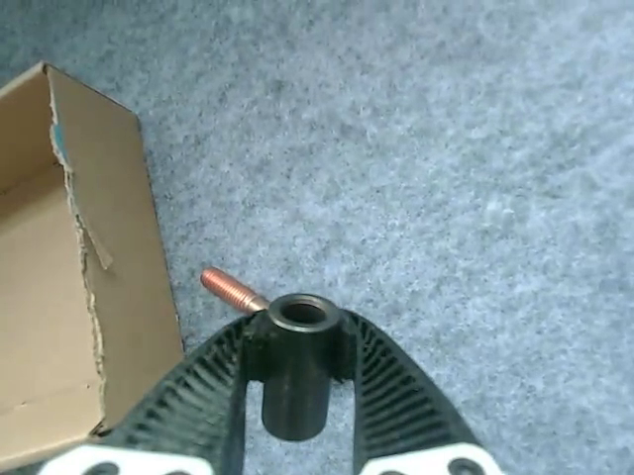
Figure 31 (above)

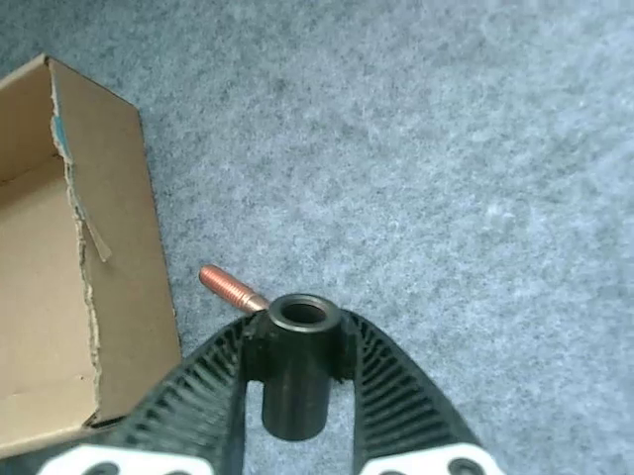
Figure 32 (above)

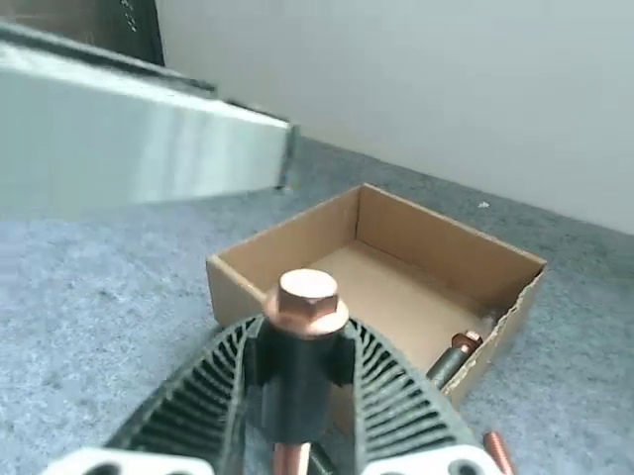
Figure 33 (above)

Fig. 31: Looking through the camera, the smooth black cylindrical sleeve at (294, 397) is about 5 in away.
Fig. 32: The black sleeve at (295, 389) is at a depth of 4 in.
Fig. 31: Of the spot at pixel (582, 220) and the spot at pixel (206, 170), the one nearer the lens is the spot at pixel (582, 220).
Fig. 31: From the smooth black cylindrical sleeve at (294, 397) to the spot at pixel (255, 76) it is 6 in.
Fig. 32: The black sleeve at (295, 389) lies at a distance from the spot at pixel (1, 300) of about 9 in.
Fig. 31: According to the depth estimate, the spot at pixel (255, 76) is 8 in from the camera.
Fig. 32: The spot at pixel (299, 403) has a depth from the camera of 5 in.
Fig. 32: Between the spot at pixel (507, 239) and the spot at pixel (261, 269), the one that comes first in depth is the spot at pixel (507, 239).
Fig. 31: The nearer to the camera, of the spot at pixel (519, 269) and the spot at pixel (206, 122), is the spot at pixel (519, 269).
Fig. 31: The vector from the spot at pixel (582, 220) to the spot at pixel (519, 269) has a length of 1 in.
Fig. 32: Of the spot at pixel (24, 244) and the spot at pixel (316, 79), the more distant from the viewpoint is the spot at pixel (24, 244).
